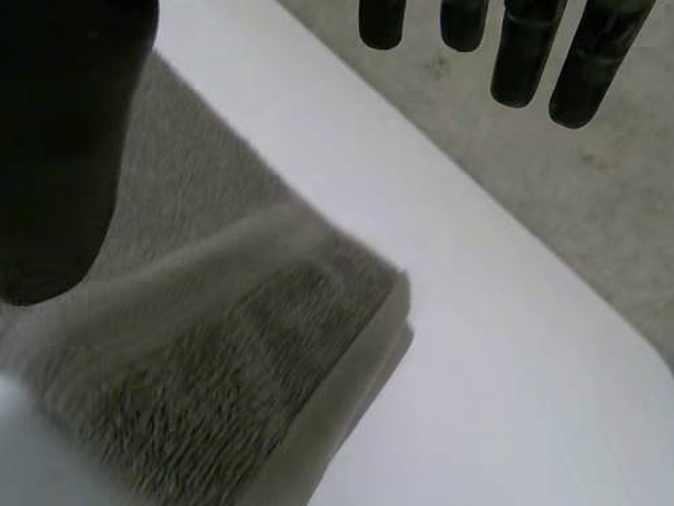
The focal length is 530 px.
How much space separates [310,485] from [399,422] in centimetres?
6.4

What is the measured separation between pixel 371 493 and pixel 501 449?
0.104 metres

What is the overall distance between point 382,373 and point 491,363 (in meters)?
0.107

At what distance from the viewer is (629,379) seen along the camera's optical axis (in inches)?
18.98

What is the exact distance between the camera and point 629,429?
409 millimetres

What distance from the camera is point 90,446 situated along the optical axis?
17.3 centimetres

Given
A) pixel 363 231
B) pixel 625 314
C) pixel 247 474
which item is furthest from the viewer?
pixel 625 314

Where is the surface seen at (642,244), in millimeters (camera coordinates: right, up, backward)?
(343, 9, -573)

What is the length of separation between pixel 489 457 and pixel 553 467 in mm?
58

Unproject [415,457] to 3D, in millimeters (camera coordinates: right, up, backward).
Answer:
(38, -97, -252)

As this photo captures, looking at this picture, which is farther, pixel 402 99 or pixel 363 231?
pixel 402 99

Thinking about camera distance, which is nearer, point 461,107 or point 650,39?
point 650,39

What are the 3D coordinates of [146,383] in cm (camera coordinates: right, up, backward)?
(-7.0, -4.8, -19.7)

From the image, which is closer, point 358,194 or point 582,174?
point 358,194

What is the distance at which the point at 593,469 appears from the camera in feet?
1.107

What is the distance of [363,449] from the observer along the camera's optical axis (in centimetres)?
23.8

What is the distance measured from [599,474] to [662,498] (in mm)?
73

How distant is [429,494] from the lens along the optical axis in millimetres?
242

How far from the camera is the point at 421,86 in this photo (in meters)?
0.618

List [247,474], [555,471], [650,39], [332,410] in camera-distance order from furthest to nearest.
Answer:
[650,39], [555,471], [332,410], [247,474]

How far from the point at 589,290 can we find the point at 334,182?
36.8 cm

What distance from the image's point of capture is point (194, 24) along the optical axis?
1.509 ft

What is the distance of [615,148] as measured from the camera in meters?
0.553
